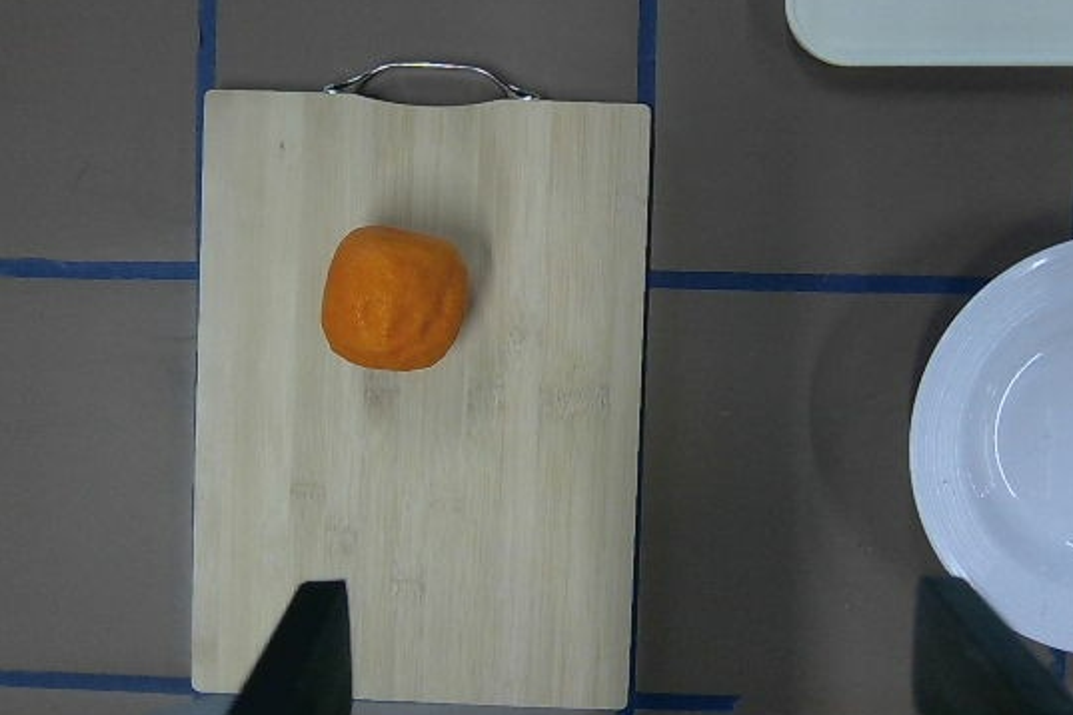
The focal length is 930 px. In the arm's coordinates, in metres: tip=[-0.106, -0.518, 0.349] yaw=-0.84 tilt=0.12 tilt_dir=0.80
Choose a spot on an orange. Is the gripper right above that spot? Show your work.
Orange: at (396, 286)
Where the gripper would land: (581, 384)
Offset right in the image ~ -0.088 m
Offset up in the image ~ 0.056 m
Image right, in the arm's axes = (cos(yaw), sin(yaw)) = (cos(-0.84), sin(-0.84)) = (0.667, -0.745)
Image up, in the arm's axes = (-sin(yaw), cos(yaw)) = (0.745, 0.667)
Move = offset right * image right + offset up * image up = -0.088 * (0.667, -0.745) + 0.056 * (0.745, 0.667) = (-0.017, 0.103) m
Goal = tip + move = (-0.106, -0.518) + (-0.017, 0.103) = (-0.123, -0.415) m
Length of the move = sqrt((-0.017)**2 + 0.103**2) = 0.104 m
Lined up (within 0.02 m)? 0.104 >= 0.02, so no
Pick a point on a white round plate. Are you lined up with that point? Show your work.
White round plate: at (1046, 430)
Where the gripper would land: (581, 384)
Offset right in the image ~ 0.256 m
Offset up in the image ~ -0.031 m
Image right, in the arm's axes = (cos(yaw), sin(yaw)) = (cos(-0.84), sin(-0.84)) = (0.667, -0.745)
Image up, in the arm's axes = (-sin(yaw), cos(yaw)) = (0.745, 0.667)
Move = offset right * image right + offset up * image up = 0.256 * (0.667, -0.745) + (-0.031) * (0.745, 0.667) = (0.148, -0.211) m
Goal = tip + move = (-0.106, -0.518) + (0.148, -0.211) = (0.042, -0.729) m
Length of the move = sqrt(0.148**2 + (-0.211)**2) = 0.258 m
Lined up (within 0.02 m)? 0.258 >= 0.02, so no
